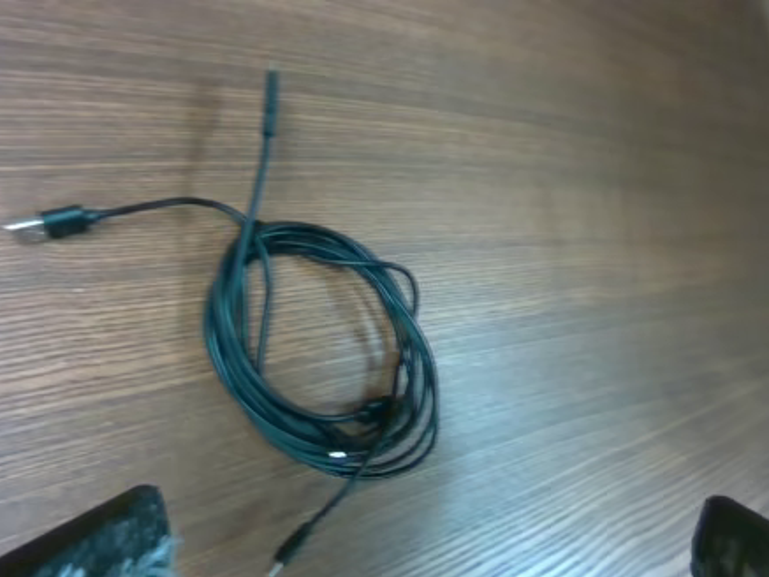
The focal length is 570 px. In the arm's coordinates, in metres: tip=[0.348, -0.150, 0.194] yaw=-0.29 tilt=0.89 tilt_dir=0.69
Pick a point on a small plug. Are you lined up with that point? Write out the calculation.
Small plug: at (64, 220)
Going straight down, the gripper lands at: (176, 478)
Offset right in the image ≈ -0.060 m
Offset up in the image ≈ 0.106 m
Image right, in the arm's axes = (cos(yaw), sin(yaw)) = (cos(-0.29), sin(-0.29)) = (0.958, -0.286)
Image up, in the arm's axes = (-sin(yaw), cos(yaw)) = (0.286, 0.958)
Move = offset right × image right + offset up × image up = -0.060 × (0.958, -0.286) + 0.106 × (0.286, 0.958) = (-0.027, 0.119) m
Target = tip + move = (0.348, -0.150) + (-0.027, 0.119) = (0.321, -0.031) m
Length of the move = √((-0.027)² + 0.119²) = 0.122 m
Lined up (within 0.02 m)? 0.122 ≥ 0.02, so no
